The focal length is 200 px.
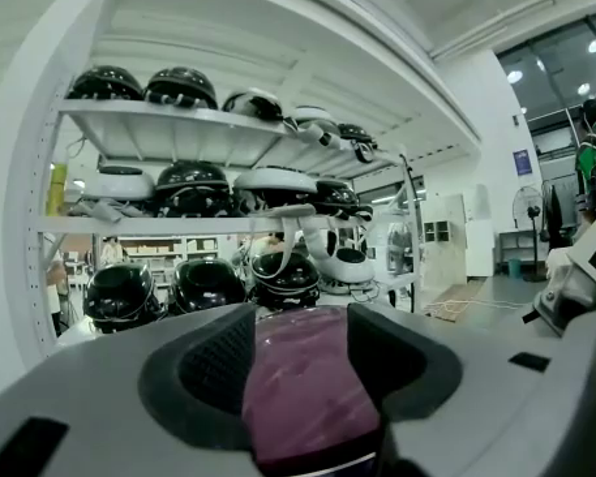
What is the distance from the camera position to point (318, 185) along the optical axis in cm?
101.3

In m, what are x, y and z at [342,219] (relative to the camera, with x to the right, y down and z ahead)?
(0.209, -0.087, 0.913)

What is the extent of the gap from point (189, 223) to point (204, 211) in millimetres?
64

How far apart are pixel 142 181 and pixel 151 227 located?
202 mm

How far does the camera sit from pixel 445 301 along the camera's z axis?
2.580 metres

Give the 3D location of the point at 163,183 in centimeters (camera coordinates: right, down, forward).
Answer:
(-48.1, -18.4, 60.6)

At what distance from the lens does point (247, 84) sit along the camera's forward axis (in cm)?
156.5

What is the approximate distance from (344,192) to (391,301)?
67.9 cm

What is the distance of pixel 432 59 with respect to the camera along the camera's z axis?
2773mm

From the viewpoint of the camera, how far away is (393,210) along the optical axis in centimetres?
119.0

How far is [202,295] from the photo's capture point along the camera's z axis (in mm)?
717

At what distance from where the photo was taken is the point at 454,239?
3222mm

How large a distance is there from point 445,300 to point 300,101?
350.3 centimetres

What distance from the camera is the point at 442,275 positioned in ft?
11.200

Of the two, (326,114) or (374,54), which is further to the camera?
(374,54)

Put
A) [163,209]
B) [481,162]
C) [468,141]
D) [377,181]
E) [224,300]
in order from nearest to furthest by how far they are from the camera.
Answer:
[163,209] < [224,300] < [468,141] < [481,162] < [377,181]
